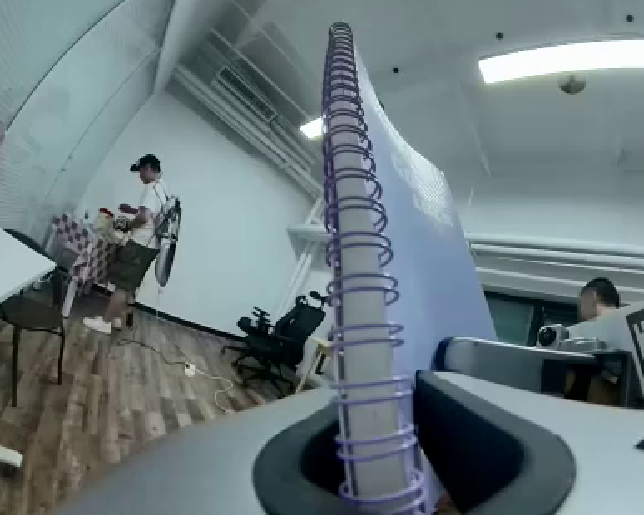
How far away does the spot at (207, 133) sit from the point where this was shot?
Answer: The spot at (207, 133) sits about 334 cm away.
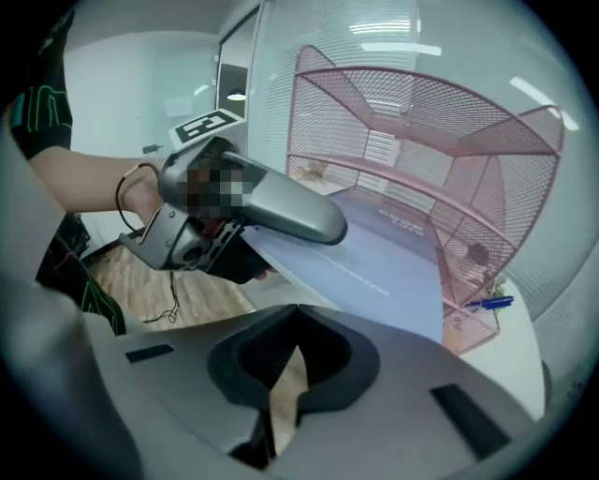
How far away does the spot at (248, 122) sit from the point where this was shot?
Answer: The spot at (248, 122) sits about 91 cm away.
